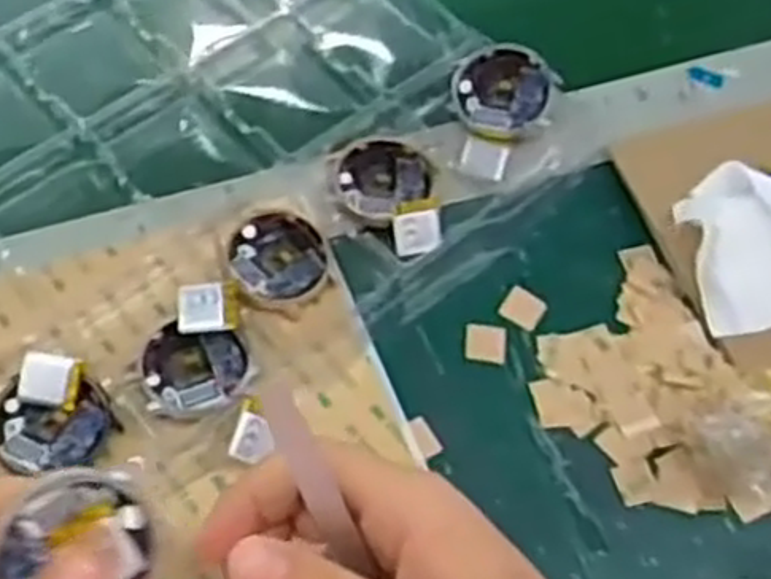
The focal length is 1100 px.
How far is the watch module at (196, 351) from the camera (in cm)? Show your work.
Edge pixels: (192, 284), (192, 420)
Actual size ~ 5.3 cm
Size in the image = 420 - 284 = 136 px
Distance = focal length * actual size / size in the image = 1100 * 5.3 / 136 = 42.9 cm
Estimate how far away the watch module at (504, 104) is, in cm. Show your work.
Edge pixels: (501, 43), (501, 183)
Actual size ~ 6.3 cm
Size in the image = 183 - 43 = 140 px
Distance = focal length * actual size / size in the image = 1100 * 6.3 / 140 = 49.5 cm
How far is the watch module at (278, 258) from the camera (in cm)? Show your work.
Edge pixels: (225, 260), (331, 260)
Actual size ~ 4.4 cm
Size in the image = 331 - 225 = 106 px
Distance = focal length * actual size / size in the image = 1100 * 4.4 / 106 = 45.7 cm
